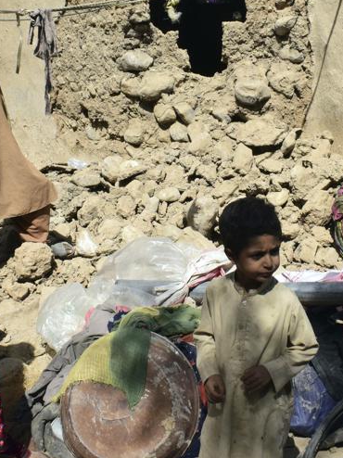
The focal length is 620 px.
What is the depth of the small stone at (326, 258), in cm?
407.0
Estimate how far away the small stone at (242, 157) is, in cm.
464.1
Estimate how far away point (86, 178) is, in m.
4.984
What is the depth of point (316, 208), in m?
4.273
